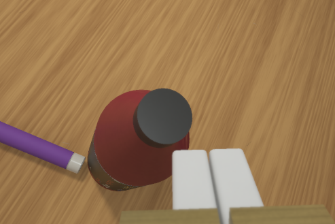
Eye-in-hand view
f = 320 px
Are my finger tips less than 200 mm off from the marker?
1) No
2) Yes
1
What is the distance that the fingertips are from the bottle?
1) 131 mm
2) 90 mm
2
